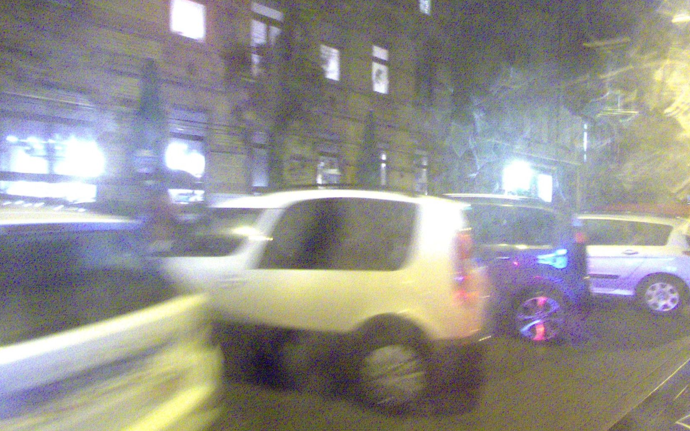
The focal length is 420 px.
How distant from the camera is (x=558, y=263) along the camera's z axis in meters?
4.71

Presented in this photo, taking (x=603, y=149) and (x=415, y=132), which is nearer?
(x=415, y=132)

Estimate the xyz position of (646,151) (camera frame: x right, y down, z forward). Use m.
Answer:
(18.49, -3.76, 25.21)

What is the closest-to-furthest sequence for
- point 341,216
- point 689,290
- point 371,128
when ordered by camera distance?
1. point 341,216
2. point 689,290
3. point 371,128

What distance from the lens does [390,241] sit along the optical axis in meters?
3.10

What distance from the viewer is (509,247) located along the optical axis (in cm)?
489

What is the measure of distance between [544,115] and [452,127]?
44.9ft

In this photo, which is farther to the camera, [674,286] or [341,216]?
[674,286]

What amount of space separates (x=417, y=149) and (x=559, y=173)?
12109mm

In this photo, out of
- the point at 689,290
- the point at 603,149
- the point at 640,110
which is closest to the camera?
the point at 689,290

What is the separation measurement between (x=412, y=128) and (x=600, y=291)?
11.1 meters

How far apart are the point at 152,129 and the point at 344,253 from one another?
277 inches

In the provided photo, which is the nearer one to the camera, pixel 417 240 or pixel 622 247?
pixel 417 240

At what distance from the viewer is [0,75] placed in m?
4.97

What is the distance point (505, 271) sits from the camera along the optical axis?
4788mm

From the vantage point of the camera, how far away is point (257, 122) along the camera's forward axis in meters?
8.91

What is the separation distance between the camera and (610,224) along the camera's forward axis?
6.56 meters

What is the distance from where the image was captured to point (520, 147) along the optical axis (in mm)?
21770

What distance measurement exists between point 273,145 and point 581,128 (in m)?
24.1

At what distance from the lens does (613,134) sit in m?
30.5

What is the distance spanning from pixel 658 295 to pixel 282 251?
20.0 ft

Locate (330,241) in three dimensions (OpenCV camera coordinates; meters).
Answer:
(-0.11, 0.20, 3.28)

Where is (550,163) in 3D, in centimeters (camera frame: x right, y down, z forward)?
(1185, -288, 2378)
